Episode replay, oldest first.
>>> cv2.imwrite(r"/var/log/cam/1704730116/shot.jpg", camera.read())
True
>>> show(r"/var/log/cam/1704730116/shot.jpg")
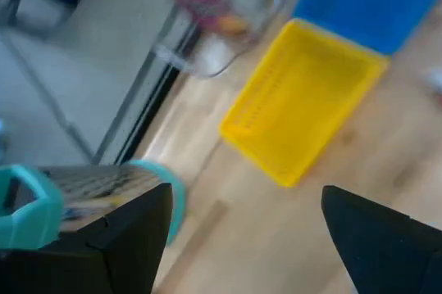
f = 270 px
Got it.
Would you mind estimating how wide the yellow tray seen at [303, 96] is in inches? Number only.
6.0

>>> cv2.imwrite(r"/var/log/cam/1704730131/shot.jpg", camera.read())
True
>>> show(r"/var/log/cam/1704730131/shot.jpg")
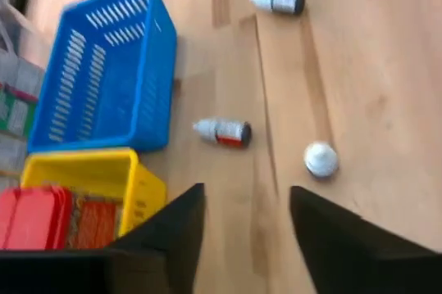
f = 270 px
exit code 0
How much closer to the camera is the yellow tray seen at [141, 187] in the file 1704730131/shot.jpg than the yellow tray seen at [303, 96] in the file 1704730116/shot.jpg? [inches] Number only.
5.7

